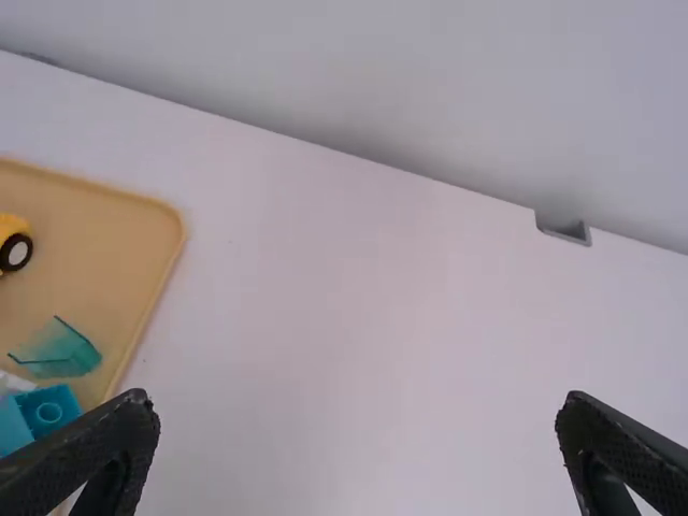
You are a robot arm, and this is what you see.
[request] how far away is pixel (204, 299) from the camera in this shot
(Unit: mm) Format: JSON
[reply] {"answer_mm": 321}
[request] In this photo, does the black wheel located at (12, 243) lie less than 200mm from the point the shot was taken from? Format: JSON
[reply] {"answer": false}
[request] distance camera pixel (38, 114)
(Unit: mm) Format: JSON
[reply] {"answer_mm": 373}
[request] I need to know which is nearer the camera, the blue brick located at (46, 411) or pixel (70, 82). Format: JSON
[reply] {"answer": "blue brick located at (46, 411)"}
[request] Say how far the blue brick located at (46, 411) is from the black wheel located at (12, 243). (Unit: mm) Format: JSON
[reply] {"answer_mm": 123}
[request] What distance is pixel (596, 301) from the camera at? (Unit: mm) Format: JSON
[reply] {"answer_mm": 415}
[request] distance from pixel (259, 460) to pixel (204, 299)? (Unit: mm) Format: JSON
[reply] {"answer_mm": 124}
